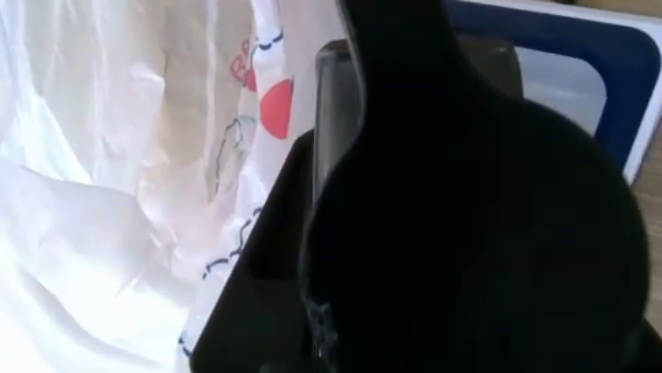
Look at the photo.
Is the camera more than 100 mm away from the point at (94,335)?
yes
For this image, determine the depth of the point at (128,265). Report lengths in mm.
The point at (128,265) sits about 290 mm away.
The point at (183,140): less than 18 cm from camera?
no
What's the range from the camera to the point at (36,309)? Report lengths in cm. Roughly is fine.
Its depth is about 25 cm.
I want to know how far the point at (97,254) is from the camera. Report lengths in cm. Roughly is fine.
About 28 cm from the camera.
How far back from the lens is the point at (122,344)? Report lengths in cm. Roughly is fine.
Depth: 27 cm.
